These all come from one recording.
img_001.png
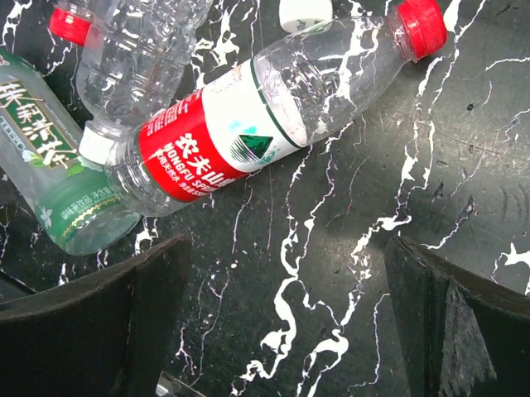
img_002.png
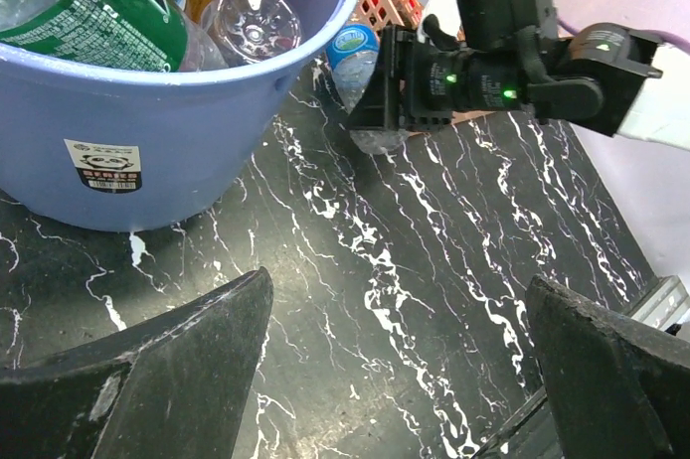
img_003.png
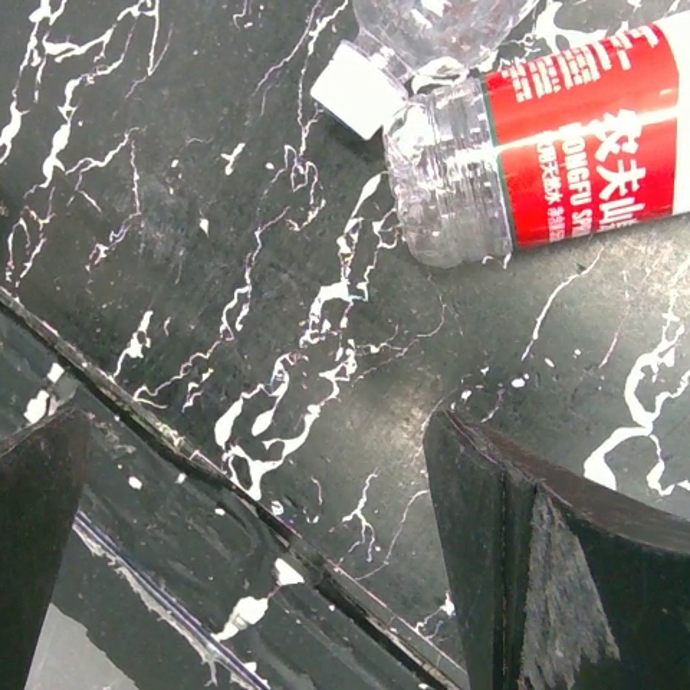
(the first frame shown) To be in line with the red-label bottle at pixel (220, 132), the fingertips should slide 4.0 centimetres left.
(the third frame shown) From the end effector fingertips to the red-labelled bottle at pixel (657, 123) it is 14.7 centimetres.
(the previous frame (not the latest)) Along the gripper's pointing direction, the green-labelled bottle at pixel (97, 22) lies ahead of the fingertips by 6.7 centimetres.
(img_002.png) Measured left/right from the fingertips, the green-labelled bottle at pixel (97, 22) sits 10.5 centimetres left.
